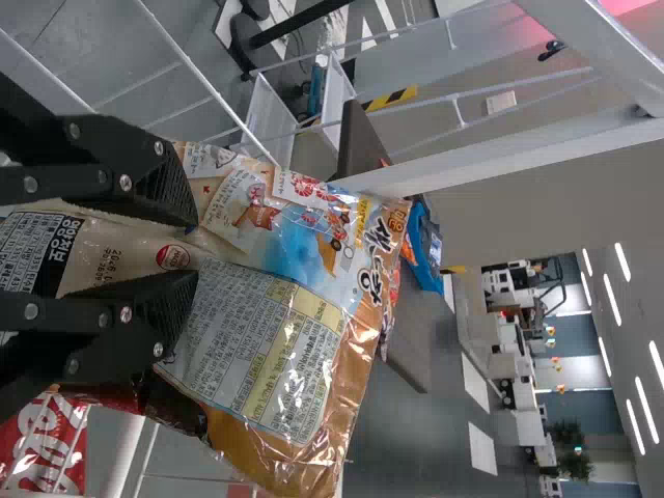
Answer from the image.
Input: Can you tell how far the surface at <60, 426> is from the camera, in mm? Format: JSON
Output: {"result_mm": 217}
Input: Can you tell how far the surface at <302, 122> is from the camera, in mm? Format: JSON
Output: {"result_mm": 2415}
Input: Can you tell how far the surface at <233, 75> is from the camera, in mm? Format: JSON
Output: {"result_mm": 2075}
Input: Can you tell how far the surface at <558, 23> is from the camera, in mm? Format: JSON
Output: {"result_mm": 159}
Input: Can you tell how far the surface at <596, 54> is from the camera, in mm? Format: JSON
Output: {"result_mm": 168}
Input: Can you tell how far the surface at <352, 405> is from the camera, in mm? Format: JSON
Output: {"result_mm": 177}
